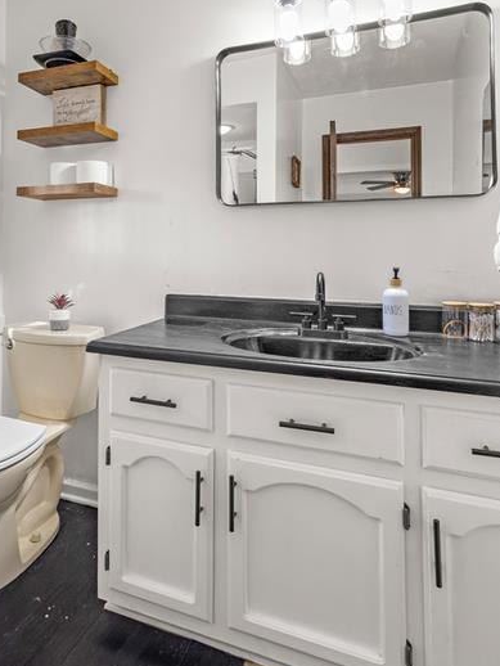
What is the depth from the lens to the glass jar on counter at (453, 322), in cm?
149.3
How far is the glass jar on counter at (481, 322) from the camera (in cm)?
145.2
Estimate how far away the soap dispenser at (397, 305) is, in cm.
153.4
